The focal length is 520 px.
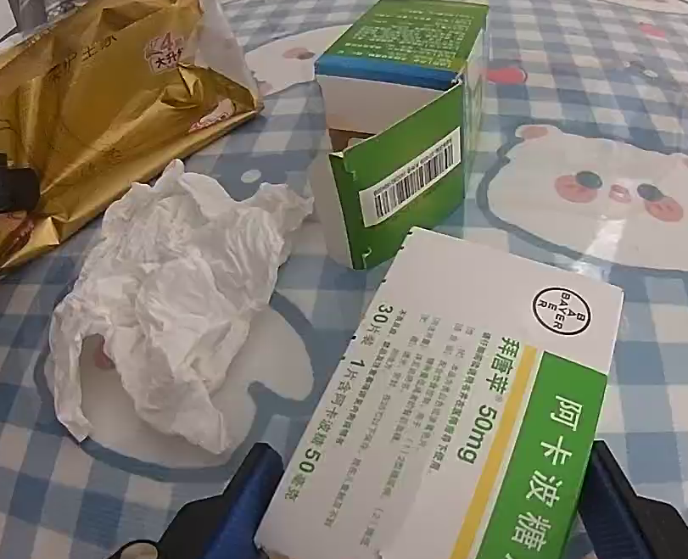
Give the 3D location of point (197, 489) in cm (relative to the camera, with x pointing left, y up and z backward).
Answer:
(4.0, -5.3, -12.6)

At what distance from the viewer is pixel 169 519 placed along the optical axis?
121 millimetres

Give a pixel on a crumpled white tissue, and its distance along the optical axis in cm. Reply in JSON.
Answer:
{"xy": [175, 311], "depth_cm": 14.3}

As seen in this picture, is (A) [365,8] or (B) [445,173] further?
(A) [365,8]

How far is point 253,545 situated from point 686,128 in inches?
9.54

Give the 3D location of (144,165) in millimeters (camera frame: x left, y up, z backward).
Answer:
(86, 49, -210)

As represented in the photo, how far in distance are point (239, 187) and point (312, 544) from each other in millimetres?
146

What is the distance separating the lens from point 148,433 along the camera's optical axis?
138 mm

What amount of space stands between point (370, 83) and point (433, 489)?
0.388 feet

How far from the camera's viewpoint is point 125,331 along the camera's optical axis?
0.455 feet

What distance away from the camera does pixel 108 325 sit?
0.448ft

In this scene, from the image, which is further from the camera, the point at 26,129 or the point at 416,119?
the point at 26,129

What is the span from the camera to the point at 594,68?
0.787 ft

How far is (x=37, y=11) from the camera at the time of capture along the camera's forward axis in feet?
3.00

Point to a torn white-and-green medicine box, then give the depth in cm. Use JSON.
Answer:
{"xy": [463, 449], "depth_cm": 9.7}

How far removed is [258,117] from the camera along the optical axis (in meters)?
0.24

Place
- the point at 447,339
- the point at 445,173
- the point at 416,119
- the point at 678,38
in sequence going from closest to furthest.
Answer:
the point at 447,339 → the point at 416,119 → the point at 445,173 → the point at 678,38

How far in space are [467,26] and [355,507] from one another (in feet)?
0.54

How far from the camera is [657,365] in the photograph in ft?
0.42
